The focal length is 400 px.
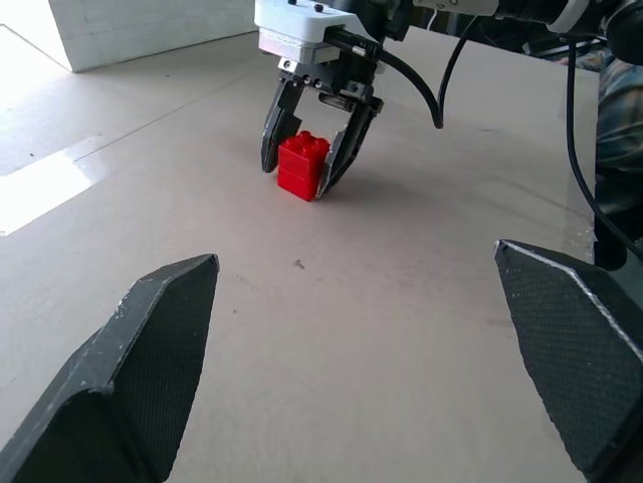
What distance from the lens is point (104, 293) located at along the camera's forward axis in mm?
224

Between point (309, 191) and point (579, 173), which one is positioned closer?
point (309, 191)

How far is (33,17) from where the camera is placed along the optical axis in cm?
41.9

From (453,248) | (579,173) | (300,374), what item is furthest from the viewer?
(579,173)

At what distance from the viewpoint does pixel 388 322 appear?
0.741ft

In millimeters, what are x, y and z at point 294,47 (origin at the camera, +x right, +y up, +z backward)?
(-16, 121, -245)

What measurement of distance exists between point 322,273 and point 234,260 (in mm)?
56

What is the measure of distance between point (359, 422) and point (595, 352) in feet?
0.450

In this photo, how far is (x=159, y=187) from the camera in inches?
11.81

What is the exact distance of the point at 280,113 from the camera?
12.12 inches

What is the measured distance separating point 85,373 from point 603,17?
375 millimetres

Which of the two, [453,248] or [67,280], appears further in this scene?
[453,248]

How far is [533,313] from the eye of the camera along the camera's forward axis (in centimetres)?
8.4

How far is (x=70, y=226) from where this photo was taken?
0.858 feet

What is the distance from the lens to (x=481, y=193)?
32.8 centimetres

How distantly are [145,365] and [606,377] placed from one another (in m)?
0.074

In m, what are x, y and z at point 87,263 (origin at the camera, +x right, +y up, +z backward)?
(-0.142, -0.012, -0.240)

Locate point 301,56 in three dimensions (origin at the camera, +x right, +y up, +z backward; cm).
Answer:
(-1.2, 11.6, -24.6)

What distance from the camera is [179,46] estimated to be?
1.648 feet

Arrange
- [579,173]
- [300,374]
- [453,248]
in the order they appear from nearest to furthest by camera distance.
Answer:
[300,374], [453,248], [579,173]

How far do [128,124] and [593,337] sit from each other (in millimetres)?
391

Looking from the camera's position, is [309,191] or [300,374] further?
[309,191]

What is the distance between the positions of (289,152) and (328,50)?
73mm
